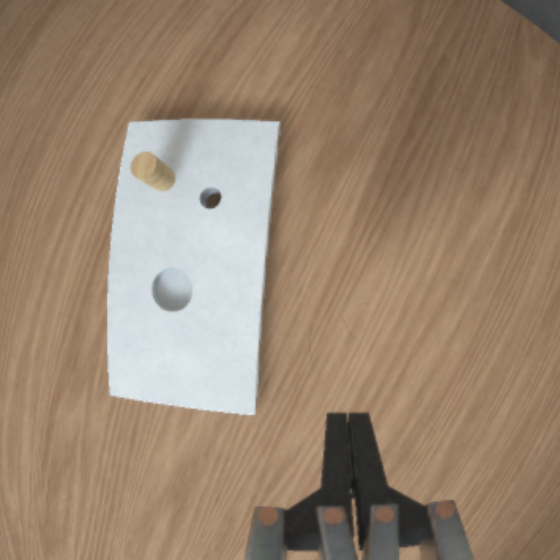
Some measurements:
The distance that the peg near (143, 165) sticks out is 0.025 m.
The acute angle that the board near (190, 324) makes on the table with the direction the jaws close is 85°.
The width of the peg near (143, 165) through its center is 0.012 m.
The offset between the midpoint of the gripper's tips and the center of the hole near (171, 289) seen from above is 0.085 m.
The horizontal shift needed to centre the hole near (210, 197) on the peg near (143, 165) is 0.026 m.
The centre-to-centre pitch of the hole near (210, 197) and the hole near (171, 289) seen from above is 0.046 m.
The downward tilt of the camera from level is 88°.
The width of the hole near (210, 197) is 0.010 m.
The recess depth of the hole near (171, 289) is 0.007 m.
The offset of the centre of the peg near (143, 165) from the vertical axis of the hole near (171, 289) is 0.053 m.
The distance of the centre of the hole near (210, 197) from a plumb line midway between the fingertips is 0.100 m.
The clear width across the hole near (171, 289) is 0.021 m.
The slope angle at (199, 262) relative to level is 0°.
